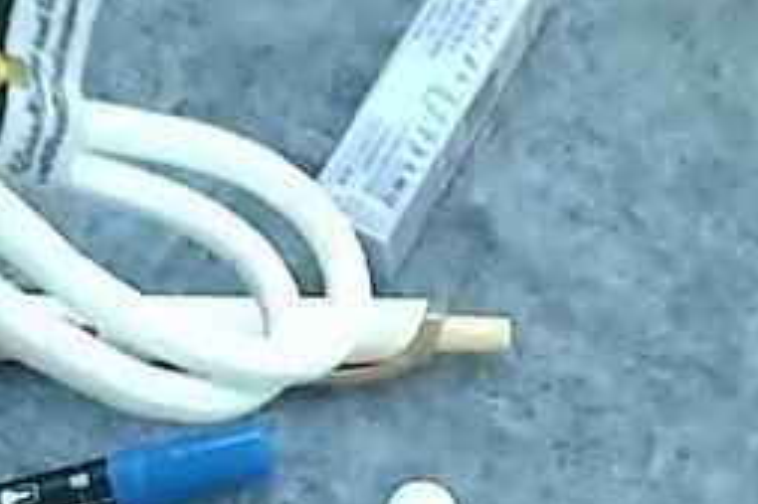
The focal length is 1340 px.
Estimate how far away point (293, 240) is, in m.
0.225
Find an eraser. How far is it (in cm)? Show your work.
Location: (398, 156)
Edges: (385, 63), (485, 122)
Apparent size = sqrt((485 - 385)^2 + (122 - 63)^2) = 116 px
Actual size ≈ 2.0 cm
Distance = focal length * actual size / apparent size = 1340 * 2.0 / 116 = 23.1 cm
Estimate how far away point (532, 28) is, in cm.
23.1
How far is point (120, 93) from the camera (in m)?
0.236
